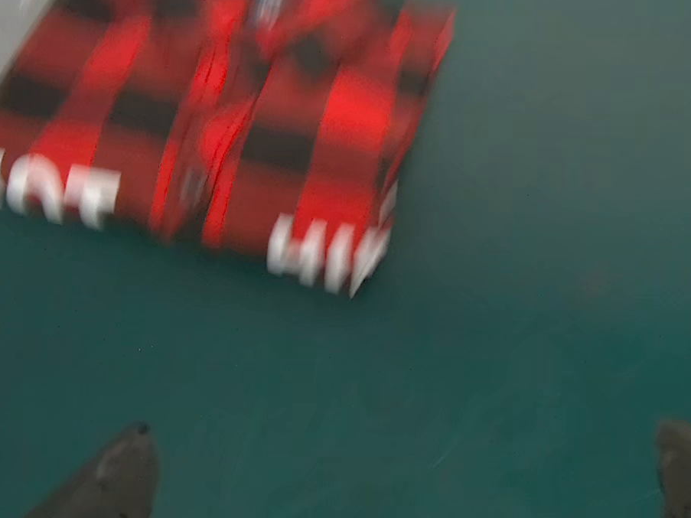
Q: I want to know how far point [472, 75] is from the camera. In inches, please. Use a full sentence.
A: From the viewpoint of this photo, point [472, 75] is 13.4 in away.
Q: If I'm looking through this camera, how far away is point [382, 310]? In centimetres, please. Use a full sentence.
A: From the lens, point [382, 310] is about 28.9 cm away.
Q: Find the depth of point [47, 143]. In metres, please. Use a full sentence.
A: The range from the camera to point [47, 143] is 0.307 m.
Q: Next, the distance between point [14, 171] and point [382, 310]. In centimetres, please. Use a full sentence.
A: As the crow flies, point [14, 171] to point [382, 310] is 21.7 cm.
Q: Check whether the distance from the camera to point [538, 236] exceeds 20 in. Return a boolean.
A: False
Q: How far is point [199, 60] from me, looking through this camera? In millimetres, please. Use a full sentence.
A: The depth of point [199, 60] is 309 mm.
